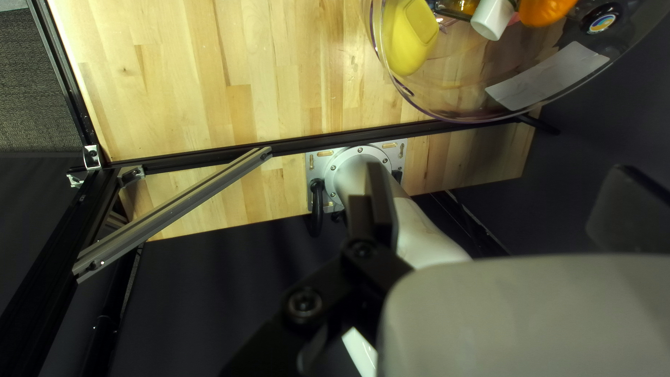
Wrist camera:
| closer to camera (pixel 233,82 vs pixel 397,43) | Pixel 397,43 |
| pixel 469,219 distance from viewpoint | 0.93 metres |
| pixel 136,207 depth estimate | 0.59 metres |
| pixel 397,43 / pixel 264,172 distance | 0.31 metres |
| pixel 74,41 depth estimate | 0.46 metres |
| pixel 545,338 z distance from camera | 0.06 metres |
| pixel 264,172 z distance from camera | 0.62 metres |
